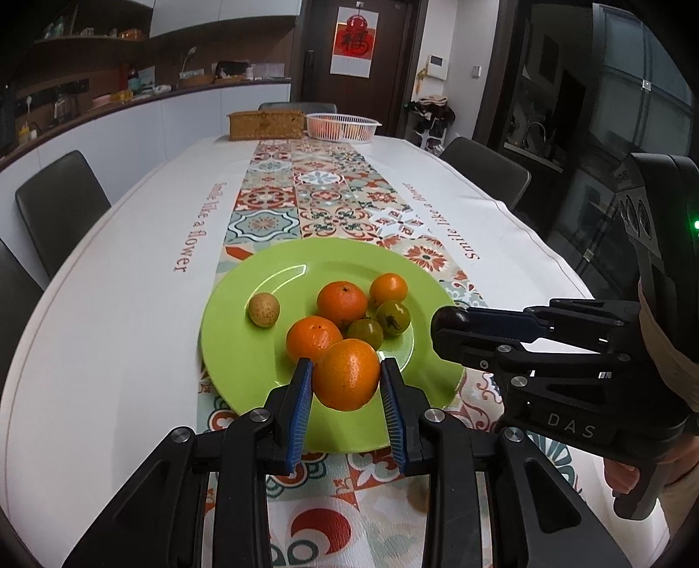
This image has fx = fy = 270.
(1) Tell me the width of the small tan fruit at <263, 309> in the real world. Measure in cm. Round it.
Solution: about 3cm
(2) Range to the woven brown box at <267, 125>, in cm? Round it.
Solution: about 73cm
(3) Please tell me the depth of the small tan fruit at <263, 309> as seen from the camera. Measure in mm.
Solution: about 203mm
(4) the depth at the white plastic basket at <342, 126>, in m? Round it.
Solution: about 0.74m
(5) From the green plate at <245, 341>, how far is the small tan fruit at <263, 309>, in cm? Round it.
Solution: about 3cm
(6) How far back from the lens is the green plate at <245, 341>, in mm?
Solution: about 195mm
